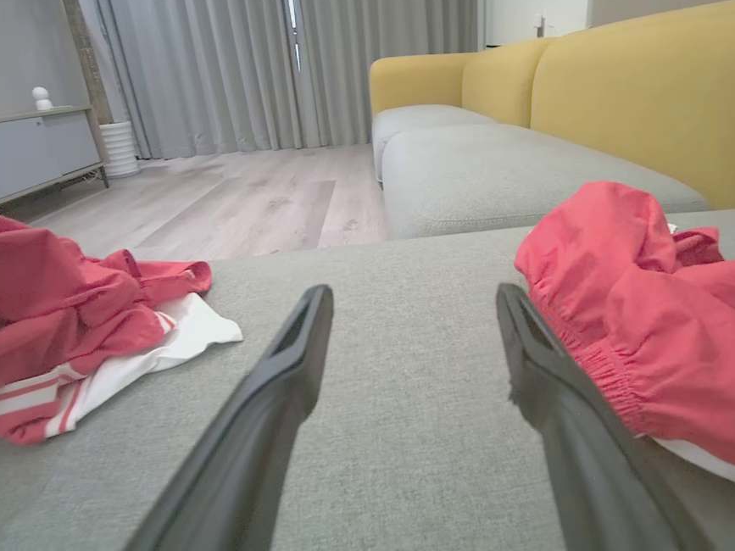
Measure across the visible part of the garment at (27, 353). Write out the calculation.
Real span ≈ 13.1 cm
Edge pixels: (18, 442), (41, 229)
Span in the image = √((41 - 18)² + (442 - 229)²) = 214 px
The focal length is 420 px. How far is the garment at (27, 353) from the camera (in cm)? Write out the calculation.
Distance from the camera = focal length × real span / span in the image = 420 × 13.1 / 214 = 25.7 cm
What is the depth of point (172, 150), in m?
3.49
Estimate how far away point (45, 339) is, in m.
0.25
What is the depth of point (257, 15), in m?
3.20
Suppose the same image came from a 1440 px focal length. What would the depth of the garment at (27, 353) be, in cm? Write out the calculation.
Distance from the camera = focal length × real span / span in the image = 1440 × 13.1 / 214 = 88.1 cm
